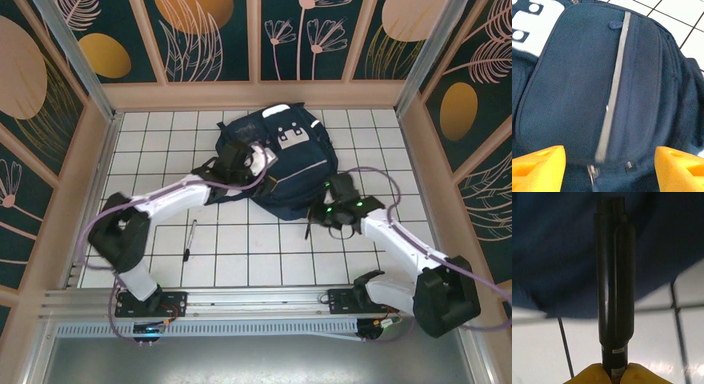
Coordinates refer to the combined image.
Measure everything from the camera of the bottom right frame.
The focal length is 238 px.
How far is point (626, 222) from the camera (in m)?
0.071
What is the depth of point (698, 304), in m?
0.147
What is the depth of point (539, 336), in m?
0.219
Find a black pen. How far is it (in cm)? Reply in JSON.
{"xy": [614, 283], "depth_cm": 7.4}
